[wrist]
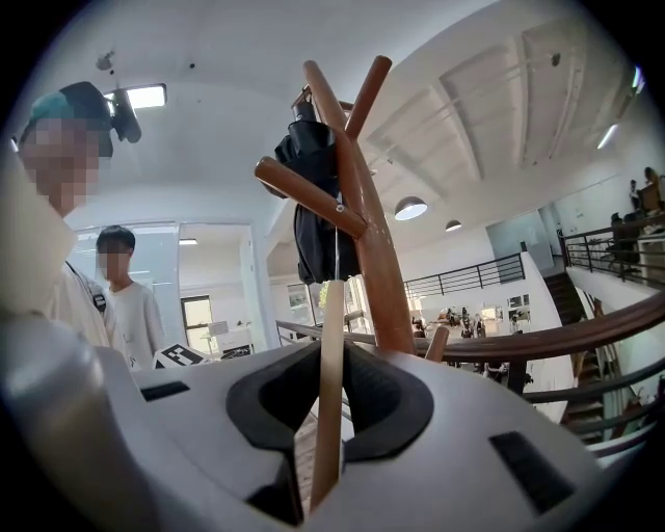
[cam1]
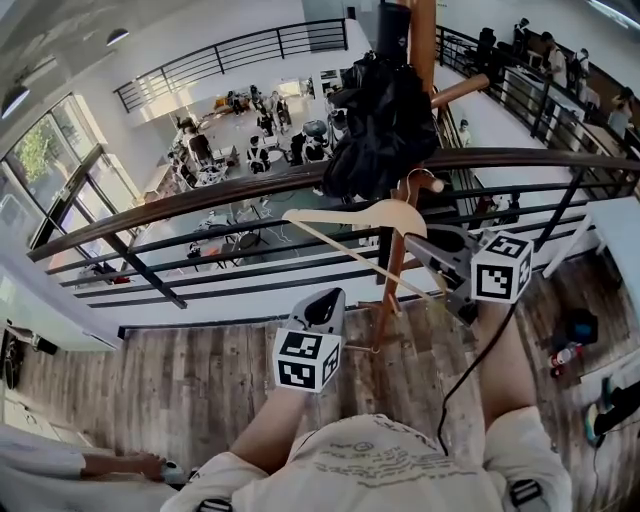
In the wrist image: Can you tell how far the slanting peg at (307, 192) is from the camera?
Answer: I'd say 10cm.
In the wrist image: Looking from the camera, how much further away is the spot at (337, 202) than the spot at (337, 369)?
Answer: That's about 3cm.
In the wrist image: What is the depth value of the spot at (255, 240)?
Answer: The spot at (255, 240) sits about 192cm away.
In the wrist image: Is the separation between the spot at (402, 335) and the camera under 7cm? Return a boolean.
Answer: false
